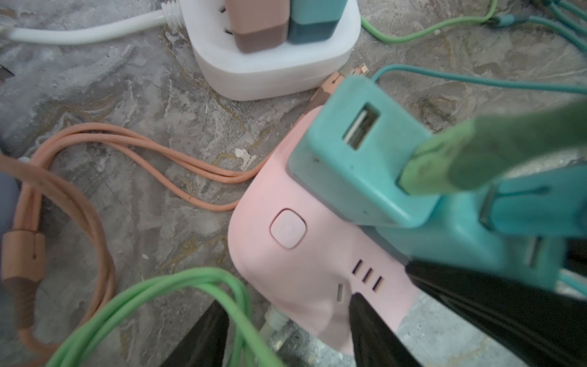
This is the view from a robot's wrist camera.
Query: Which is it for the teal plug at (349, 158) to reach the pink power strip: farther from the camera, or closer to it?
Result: Farther.
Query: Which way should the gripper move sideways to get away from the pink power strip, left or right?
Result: Left.
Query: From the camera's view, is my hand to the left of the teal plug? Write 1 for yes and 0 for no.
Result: 1
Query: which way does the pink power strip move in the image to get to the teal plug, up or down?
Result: Up.
